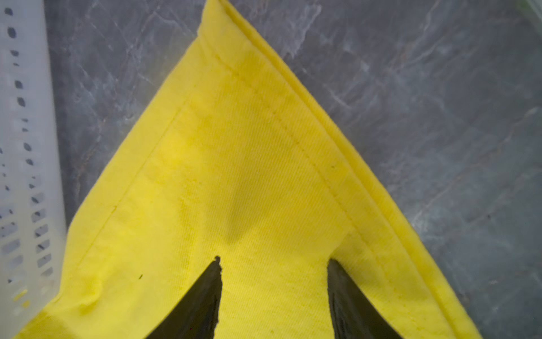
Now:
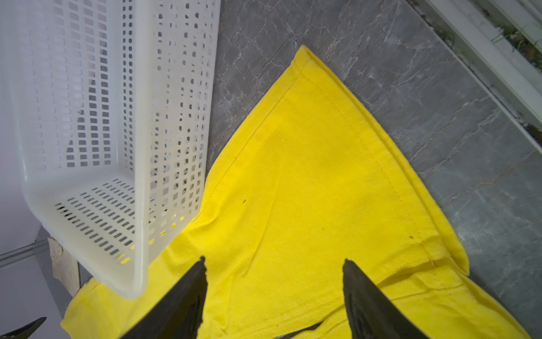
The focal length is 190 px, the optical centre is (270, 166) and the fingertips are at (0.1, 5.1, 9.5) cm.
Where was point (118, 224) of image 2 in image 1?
out of view
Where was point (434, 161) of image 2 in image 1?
[461, 219]
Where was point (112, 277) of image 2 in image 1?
out of view
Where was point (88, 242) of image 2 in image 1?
out of view
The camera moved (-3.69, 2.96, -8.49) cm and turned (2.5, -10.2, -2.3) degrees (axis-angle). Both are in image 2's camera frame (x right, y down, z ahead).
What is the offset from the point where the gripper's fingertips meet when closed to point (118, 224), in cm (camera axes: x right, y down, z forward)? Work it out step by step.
Match in image 1: out of view, so can't triangulate
Estimated depth ≈ 23.8 cm
Right of the camera ≈ -19.2 cm
Down from the camera ≈ 6.8 cm
Offset = (right, down, depth) - fingertips = (-19.2, 6.8, 23.8) - (0.1, 5.1, 9.5) = (-19.3, 1.7, 14.3) cm
Between the fingers? no
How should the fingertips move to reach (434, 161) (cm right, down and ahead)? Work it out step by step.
Match in image 1: (461, 219)
Lens distortion: small
With the camera's turn undone = (461, 219) rotated by (-2.5, 10.2, 2.3) degrees = (546, 253)
Parallax in x = 546 - 434 = 112 px
Pixels from centre = 546 - 270 = 276 px
Depth = (focal length × move right - pixels from centre × move ahead) / parallax = (190 × (-3.69) - 276 × (-8.49)) / 112 = (-701.1 - (-2343.24)) / 112 = 1642.14 / 112 = 14.7 cm
Right of the camera = (x - centre x) × depth / focal length = (434 - 270) × 14.7 / 190 = 12.7 cm
Down from the camera = (y - centre y) × depth / focal length = (161 - 166) × 14.7 / 190 = -0.4 cm
Offset = (right, down, depth) - fingertips = (12.7, -0.4, 14.7) - (0.1, 5.1, 9.5) = (12.6, -5.5, 5.2) cm
Between the fingers? no
